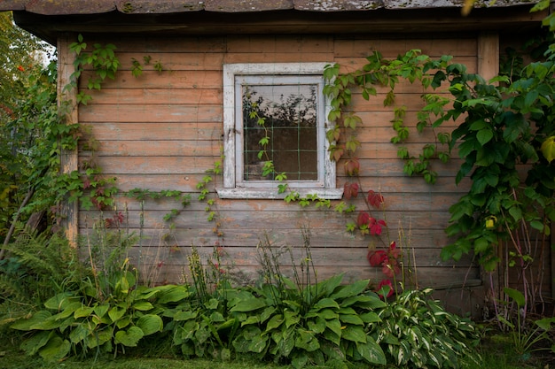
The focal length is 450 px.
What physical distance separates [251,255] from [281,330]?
1.18m

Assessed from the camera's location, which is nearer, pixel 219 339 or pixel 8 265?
pixel 219 339

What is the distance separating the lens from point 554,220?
3.73 m

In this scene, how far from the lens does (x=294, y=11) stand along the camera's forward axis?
163 inches

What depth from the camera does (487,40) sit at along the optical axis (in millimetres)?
4453

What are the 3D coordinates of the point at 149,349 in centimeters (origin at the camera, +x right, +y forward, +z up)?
(-105, 365, -135)

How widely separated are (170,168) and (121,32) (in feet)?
4.74

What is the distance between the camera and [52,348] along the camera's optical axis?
352 centimetres

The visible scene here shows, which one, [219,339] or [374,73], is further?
[374,73]

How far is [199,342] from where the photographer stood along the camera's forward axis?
348cm

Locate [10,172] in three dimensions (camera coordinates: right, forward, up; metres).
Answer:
(-3.28, 5.48, 0.14)

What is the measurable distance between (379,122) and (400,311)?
1.90 meters

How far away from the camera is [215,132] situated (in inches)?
181

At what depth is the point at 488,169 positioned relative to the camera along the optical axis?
3.77 meters

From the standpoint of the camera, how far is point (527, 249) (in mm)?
4301

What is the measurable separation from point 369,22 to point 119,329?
11.5ft

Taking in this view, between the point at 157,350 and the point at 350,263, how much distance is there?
2042mm

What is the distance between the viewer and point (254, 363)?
11.4 feet

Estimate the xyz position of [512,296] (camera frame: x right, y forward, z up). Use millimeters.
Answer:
(2067, 3914, -989)

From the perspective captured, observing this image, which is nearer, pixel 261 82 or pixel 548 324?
pixel 548 324

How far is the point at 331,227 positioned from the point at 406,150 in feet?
3.55
